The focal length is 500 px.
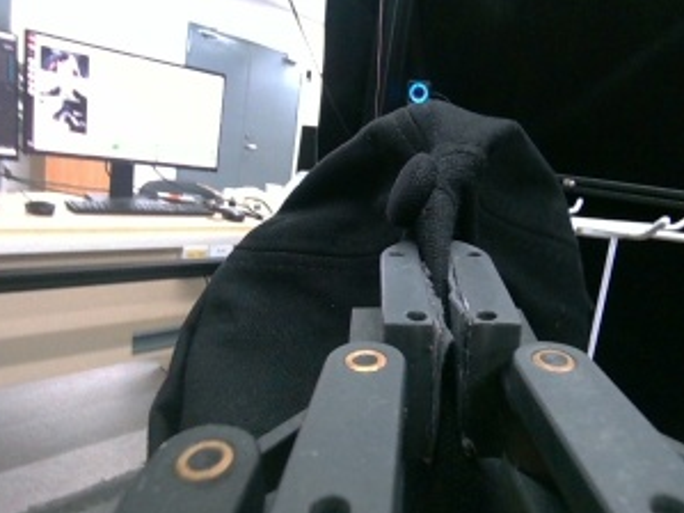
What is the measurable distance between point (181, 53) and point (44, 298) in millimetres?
3530

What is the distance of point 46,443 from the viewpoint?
1501 mm

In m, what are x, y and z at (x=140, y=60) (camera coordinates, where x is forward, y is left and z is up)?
(1.665, 0.652, 0.638)

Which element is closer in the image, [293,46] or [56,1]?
[56,1]

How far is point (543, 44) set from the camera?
47.89 inches

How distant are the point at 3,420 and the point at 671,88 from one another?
2040mm

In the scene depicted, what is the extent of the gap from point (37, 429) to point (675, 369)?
176.9 cm

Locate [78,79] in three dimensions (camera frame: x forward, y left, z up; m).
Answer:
(1.566, 0.796, 0.540)

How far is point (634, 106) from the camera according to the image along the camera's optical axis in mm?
1085

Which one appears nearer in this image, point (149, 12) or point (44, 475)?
point (44, 475)

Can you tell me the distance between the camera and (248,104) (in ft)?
15.791

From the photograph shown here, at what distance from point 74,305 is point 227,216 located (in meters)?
0.583

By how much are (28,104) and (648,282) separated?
1749 millimetres

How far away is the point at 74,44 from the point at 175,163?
0.462 m

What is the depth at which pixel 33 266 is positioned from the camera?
3.683 ft

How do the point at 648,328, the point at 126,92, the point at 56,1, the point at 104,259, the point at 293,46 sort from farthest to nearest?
1. the point at 293,46
2. the point at 56,1
3. the point at 126,92
4. the point at 104,259
5. the point at 648,328

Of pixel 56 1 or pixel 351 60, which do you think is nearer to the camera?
pixel 351 60

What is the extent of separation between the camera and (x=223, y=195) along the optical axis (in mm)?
2055

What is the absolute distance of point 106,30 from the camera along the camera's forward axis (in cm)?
384.6

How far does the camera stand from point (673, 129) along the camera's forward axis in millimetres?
1038

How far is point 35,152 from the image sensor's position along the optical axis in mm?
1543

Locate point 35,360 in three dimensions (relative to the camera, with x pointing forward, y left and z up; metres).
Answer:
(1.335, 0.784, -0.268)

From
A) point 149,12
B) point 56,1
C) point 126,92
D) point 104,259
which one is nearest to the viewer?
point 104,259
